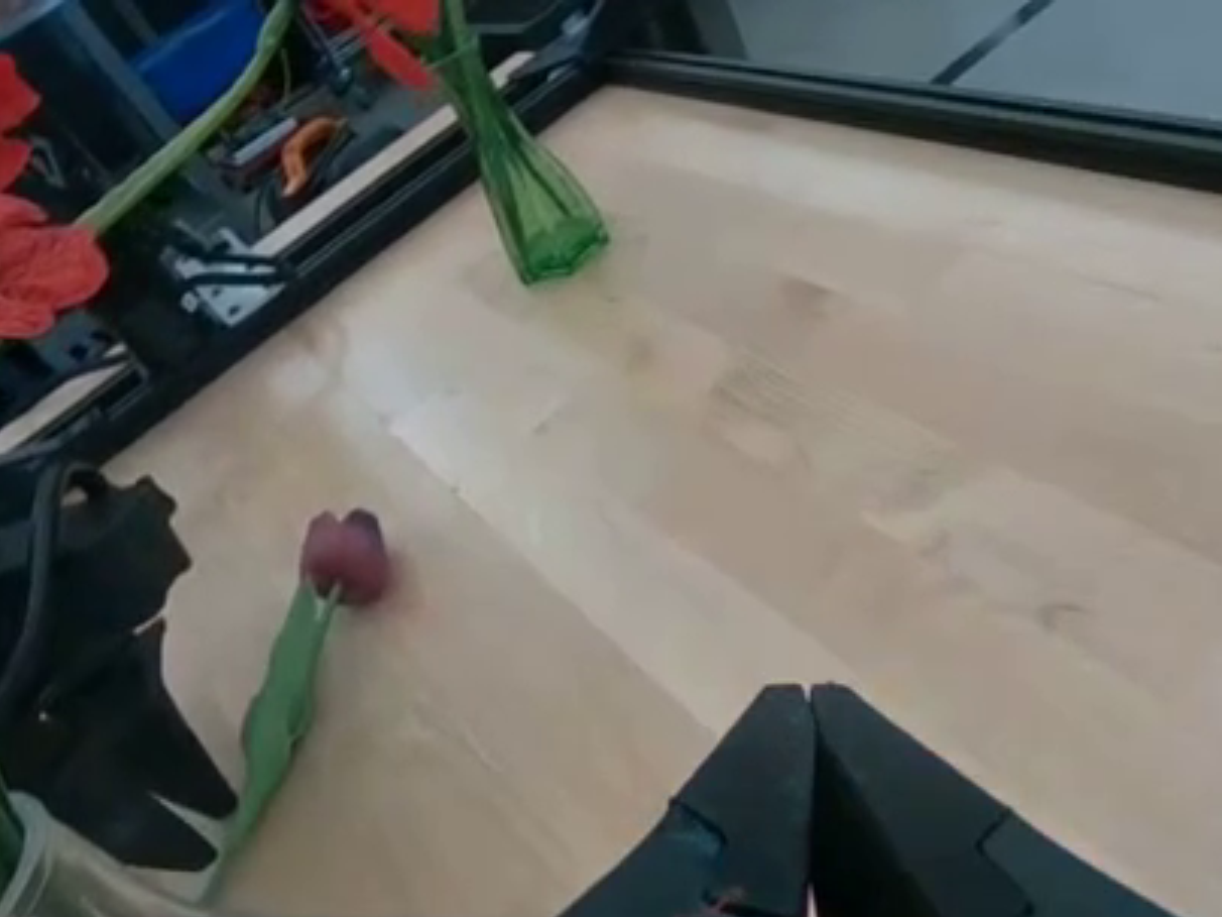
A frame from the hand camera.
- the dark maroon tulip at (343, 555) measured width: 4 cm.
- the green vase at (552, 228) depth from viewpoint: 56 cm.
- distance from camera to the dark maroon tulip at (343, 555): 43 cm.
